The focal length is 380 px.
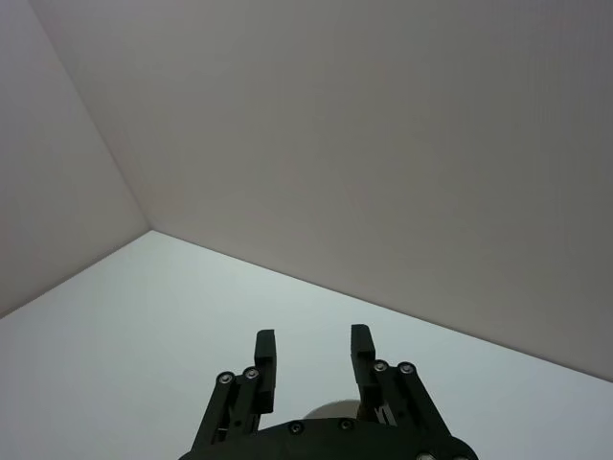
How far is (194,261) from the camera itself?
667mm

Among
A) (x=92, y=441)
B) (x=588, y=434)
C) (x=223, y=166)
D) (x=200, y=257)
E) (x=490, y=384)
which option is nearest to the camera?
(x=588, y=434)

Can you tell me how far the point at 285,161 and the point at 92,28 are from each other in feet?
1.33

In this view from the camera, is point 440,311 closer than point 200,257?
Yes

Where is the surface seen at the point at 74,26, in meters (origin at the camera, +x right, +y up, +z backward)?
(-0.379, 0.337, -0.617)

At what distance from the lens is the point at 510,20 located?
234 millimetres

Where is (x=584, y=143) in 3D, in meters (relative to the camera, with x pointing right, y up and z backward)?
(0.184, 0.057, -0.244)

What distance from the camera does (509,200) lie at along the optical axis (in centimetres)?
30.0

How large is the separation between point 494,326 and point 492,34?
273 mm

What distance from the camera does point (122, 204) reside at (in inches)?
30.89

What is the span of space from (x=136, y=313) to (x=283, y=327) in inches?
10.16

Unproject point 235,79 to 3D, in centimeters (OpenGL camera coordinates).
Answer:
(-7.9, 17.5, -43.4)

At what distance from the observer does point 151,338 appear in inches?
20.93

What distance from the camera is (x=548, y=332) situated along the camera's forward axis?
342 mm

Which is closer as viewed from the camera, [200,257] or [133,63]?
[133,63]

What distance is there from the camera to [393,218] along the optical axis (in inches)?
15.49

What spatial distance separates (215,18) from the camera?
1.314 ft

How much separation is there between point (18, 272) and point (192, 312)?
387mm

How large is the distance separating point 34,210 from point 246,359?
20.40 inches

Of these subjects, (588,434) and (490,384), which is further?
(490,384)

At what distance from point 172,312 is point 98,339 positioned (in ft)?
0.38

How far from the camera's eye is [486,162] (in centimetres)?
29.5

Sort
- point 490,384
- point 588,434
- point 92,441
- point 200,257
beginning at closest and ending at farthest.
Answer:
point 588,434, point 490,384, point 92,441, point 200,257
